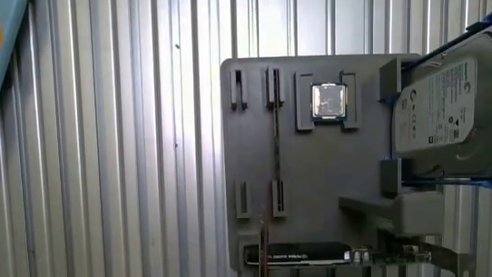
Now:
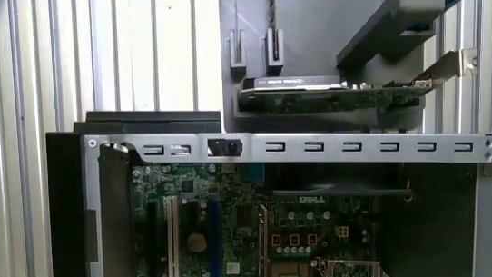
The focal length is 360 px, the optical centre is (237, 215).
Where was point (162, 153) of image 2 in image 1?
out of view
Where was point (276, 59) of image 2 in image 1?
[280, 210]
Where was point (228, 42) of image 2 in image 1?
[233, 185]
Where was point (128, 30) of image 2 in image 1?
[135, 172]
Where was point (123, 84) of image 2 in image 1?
[131, 223]
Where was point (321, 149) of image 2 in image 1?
out of view
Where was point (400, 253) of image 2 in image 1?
out of view
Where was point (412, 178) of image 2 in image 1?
out of view
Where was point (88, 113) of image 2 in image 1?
out of view
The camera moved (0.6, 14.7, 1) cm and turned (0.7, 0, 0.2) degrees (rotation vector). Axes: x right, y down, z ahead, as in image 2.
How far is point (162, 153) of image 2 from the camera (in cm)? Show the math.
Same point in image 1: out of view, so can't triangulate
Estimated depth ≈ 20.2 cm
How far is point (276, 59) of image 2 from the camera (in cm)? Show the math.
Same point in image 1: (280, 210)
Lens distortion: small
Without the rotation = (280, 210) rotated by (-0.7, 0, -0.2) degrees = (280, 214)
Shift in y = 214 - 59 = 155 px
Pixels from centre = 214 - 215 = -1 px
Depth = (focal length * move down - pixels from centre * move ahead) / shift = (360 * 14.7 - (-1) * 1) / 155 = (5292 - (-1)) / 155 = 5293 / 155 = 34.1 cm
